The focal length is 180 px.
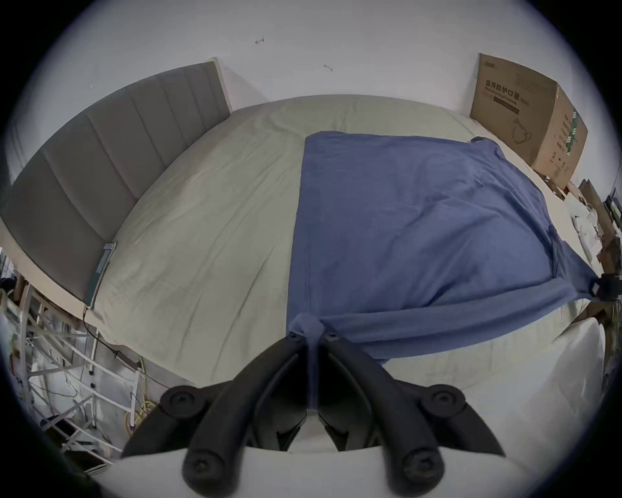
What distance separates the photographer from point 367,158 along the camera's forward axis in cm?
30.0

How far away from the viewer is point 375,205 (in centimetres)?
22.9

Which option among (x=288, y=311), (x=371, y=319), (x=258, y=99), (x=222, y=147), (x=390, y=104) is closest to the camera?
(x=371, y=319)

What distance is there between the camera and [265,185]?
28.3 centimetres

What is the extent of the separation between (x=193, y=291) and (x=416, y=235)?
0.884 feet

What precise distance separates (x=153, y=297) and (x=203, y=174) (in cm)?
29.1

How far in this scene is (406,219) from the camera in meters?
0.21

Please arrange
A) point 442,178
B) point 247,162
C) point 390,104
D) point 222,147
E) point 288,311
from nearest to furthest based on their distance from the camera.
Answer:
point 288,311 → point 442,178 → point 247,162 → point 222,147 → point 390,104

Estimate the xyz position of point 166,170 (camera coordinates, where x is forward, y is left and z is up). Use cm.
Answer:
(44.3, 47.3, 26.0)

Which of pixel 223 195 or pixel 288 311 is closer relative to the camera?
pixel 288 311

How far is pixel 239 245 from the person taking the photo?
0.712ft

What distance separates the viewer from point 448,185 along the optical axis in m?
0.24

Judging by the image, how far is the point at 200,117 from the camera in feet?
1.87

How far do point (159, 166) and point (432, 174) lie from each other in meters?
0.74

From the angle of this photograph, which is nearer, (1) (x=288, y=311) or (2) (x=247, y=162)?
(1) (x=288, y=311)

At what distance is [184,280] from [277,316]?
0.13 m

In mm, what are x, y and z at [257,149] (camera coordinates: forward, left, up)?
(378, 125, 233)

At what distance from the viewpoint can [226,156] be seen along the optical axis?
38.4cm

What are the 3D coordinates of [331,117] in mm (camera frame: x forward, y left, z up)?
(478, -63, 414)

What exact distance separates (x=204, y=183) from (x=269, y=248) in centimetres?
24.5

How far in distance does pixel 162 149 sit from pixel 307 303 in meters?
0.68

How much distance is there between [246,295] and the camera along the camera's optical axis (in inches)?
7.04
